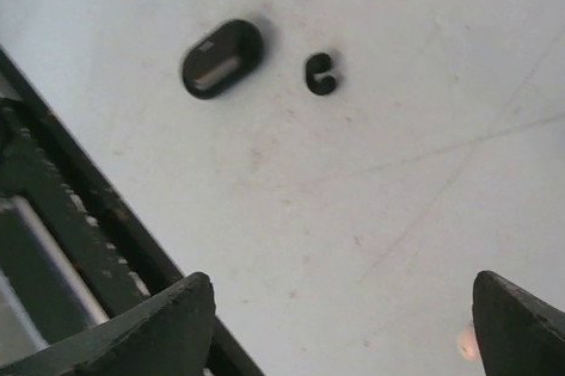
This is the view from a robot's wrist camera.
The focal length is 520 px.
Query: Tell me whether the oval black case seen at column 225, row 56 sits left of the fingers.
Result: yes
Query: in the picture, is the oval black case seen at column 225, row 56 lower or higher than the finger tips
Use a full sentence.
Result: The oval black case seen at column 225, row 56 is higher in the picture.
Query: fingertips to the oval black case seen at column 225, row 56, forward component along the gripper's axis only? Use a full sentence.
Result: Counting only the direction the gripper points, the oval black case seen at column 225, row 56 is ahead of the jaw tips by 21.6 cm.
